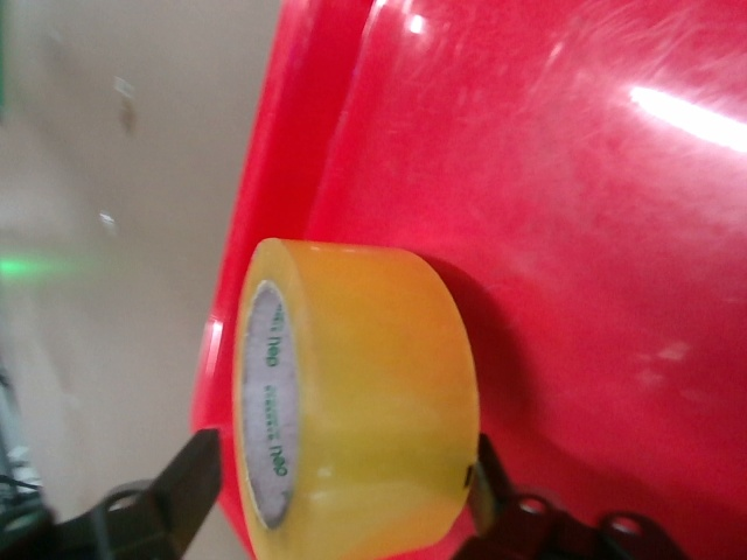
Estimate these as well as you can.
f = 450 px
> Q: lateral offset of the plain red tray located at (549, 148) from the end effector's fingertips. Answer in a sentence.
The lateral offset of the plain red tray located at (549, 148) from the gripper fingertips is 2.6 in right.
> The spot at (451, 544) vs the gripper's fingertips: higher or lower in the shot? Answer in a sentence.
The spot at (451, 544) is lower in the shot.
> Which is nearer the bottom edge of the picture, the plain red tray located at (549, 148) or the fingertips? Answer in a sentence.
The fingertips are closer to the bottom edge than the plain red tray located at (549, 148).
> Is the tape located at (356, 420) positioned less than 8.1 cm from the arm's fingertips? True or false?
true
